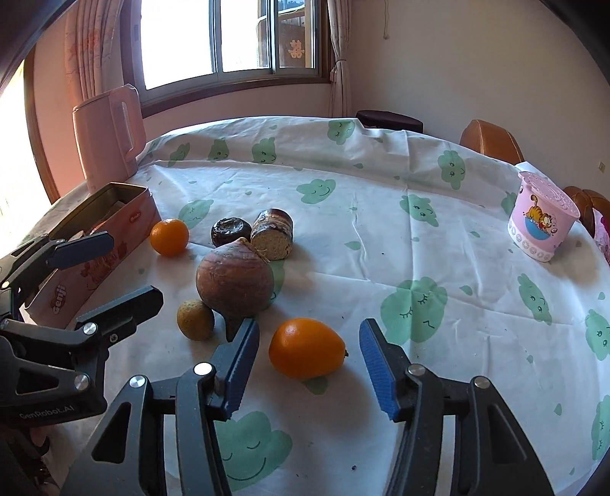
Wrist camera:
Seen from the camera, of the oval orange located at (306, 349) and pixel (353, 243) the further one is pixel (353, 243).
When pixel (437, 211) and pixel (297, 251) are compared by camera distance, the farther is pixel (437, 211).
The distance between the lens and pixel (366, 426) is 0.100 metres.
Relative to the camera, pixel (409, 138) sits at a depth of 0.295 metres.
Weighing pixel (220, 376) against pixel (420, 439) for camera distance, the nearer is pixel (420, 439).
